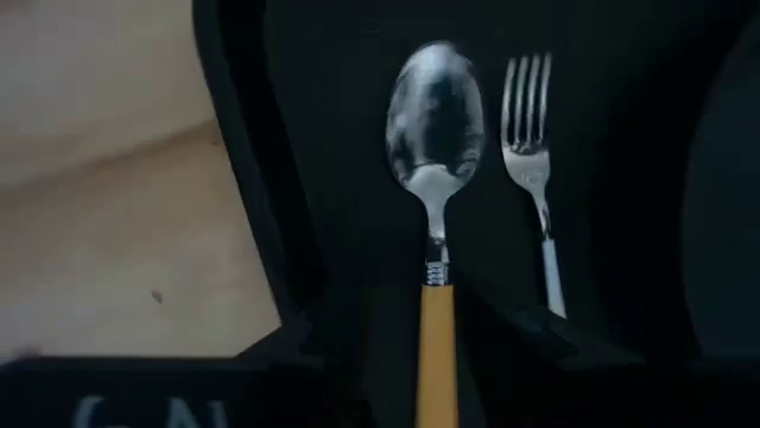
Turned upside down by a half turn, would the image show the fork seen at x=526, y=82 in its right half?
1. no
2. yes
1
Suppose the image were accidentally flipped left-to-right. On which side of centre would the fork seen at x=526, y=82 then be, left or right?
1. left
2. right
1
